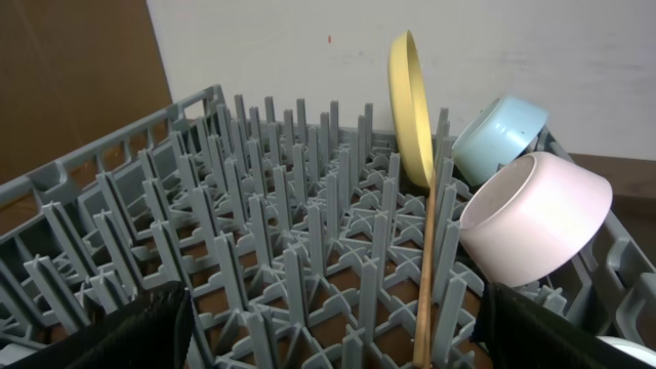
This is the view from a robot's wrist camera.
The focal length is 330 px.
1. How far is the white bowl at pixel (534, 213) from me, looking through this camera?
about 22.4 cm
2. Would you mind estimating how wide the white bowl at pixel (534, 213) is?
about 10.3 cm
